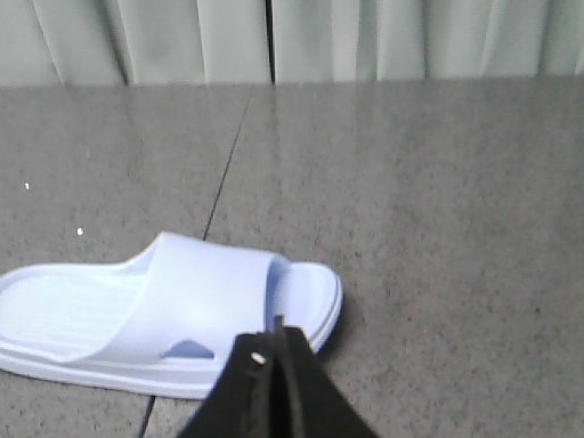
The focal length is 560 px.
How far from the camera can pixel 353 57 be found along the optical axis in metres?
0.70

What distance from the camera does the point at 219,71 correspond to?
73.4cm

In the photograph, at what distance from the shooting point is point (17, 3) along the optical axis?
0.69m

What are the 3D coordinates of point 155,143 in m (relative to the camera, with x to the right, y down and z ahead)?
(-0.148, -0.083, 0.605)

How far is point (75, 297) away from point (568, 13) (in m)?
0.62

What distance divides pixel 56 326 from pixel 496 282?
299 millimetres

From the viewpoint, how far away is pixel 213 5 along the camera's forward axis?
68.2cm

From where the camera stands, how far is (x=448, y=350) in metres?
0.36

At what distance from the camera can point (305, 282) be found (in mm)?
375

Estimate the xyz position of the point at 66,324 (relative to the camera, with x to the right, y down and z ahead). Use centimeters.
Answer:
(-14.3, 6.7, 34.9)

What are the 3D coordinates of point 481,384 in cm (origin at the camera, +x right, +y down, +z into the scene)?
(11.0, 9.7, 33.6)

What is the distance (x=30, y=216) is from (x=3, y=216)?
0.081ft

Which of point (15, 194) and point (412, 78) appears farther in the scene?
point (412, 78)

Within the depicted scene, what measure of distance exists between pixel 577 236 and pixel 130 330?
34.0 cm

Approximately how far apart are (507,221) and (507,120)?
7.64 inches

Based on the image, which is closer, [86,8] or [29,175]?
[29,175]

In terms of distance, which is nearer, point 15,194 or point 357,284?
point 357,284

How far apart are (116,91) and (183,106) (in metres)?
0.11

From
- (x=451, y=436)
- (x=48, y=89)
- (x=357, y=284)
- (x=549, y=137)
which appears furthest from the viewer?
(x=48, y=89)

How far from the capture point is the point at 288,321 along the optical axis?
352 mm

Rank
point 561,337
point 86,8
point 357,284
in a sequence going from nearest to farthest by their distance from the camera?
point 561,337
point 357,284
point 86,8

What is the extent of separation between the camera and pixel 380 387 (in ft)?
1.10

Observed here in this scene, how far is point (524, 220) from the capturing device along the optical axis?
46.5 centimetres
